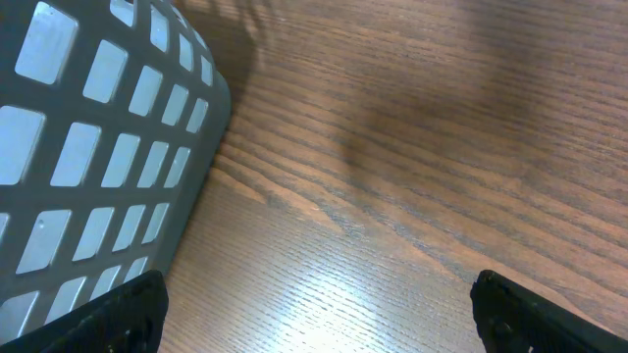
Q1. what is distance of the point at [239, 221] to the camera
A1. 231 millimetres

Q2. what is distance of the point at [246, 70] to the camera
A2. 240 millimetres

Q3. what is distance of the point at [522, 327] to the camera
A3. 69 millimetres

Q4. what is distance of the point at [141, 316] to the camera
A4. 86 millimetres

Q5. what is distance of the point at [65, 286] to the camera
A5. 139 millimetres

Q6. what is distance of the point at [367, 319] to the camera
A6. 205 millimetres

